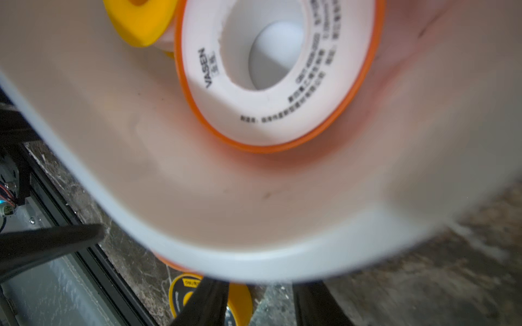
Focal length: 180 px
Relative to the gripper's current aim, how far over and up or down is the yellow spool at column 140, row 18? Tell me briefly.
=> Slide 5.4 centimeters to the left and 10.5 centimeters up.
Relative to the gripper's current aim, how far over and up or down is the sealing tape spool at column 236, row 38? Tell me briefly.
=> Slide 1.0 centimeters to the left and 9.6 centimeters up.
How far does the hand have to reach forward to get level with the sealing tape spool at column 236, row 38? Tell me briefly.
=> Still 2.0 centimeters.
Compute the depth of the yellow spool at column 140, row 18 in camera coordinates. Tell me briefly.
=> Roughly 8.1 centimeters from the viewpoint.
